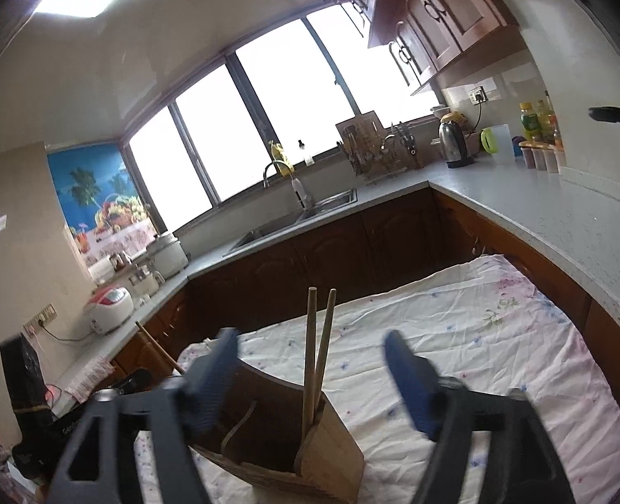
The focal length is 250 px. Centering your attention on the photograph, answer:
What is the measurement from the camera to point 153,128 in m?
1.832

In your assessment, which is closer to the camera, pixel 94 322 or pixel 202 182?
pixel 94 322

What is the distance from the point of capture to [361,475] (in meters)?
0.187

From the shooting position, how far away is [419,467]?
17.0cm

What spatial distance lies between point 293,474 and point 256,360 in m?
0.356

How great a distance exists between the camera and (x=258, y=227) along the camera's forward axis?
1.847 meters

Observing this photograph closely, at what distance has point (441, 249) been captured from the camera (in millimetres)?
1136

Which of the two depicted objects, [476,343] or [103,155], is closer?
[476,343]

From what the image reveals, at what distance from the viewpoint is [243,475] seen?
177 millimetres

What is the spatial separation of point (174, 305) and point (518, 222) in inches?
59.60

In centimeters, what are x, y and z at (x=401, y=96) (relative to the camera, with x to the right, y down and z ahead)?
(65.5, -113.1, 150.1)

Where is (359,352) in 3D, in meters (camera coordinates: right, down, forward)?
(0.080, 0.162, 0.382)

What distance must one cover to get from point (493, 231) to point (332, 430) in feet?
2.022

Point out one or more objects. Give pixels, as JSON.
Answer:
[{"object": "grey countertop", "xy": [550, 213]}]

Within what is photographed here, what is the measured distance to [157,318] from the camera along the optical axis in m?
1.111

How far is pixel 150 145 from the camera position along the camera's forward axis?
189.9 cm

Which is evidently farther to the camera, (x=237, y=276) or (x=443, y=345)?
(x=237, y=276)

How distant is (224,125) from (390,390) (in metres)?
2.079
